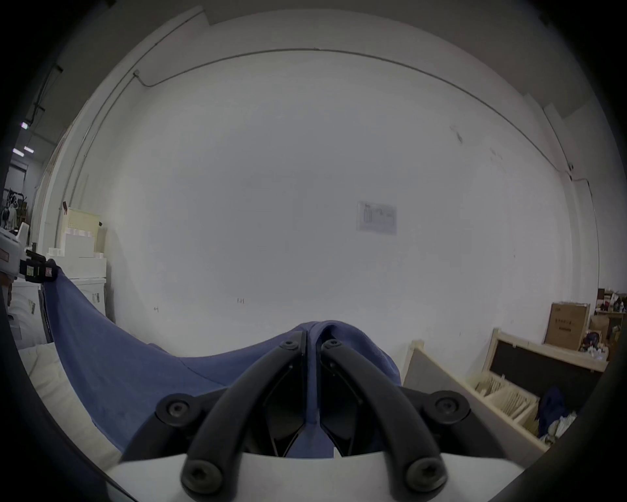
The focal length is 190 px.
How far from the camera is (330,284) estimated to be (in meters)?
0.92

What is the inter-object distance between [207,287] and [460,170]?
1849 millimetres

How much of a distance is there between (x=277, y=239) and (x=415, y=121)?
1.32 metres

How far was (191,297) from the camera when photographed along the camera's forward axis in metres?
0.88

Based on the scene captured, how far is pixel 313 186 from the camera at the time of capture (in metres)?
0.95

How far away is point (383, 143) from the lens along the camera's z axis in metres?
0.99

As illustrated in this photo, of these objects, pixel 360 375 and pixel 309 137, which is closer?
pixel 360 375

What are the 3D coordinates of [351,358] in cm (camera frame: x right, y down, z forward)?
(1.7, 4.8, 7.3)

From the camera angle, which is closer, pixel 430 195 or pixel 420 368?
pixel 420 368

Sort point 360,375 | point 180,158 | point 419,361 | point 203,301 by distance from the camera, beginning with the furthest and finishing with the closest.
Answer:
1. point 180,158
2. point 203,301
3. point 419,361
4. point 360,375

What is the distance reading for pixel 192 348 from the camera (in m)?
0.85

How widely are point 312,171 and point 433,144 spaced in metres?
0.94

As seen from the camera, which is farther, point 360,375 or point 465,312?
point 465,312

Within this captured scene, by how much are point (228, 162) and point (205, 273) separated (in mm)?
650

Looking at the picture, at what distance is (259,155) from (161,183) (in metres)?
0.72

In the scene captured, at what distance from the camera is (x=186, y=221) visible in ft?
2.99

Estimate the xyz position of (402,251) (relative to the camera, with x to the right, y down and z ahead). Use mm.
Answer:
(482, 0, 941)

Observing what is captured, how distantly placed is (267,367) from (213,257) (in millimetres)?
982

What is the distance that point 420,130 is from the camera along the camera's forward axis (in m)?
1.02

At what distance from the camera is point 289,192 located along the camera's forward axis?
3.100ft

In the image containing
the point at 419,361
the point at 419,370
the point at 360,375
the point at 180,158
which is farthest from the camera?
the point at 180,158

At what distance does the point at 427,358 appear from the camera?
644 mm

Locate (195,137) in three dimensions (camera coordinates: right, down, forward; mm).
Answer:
(-820, -786, 952)
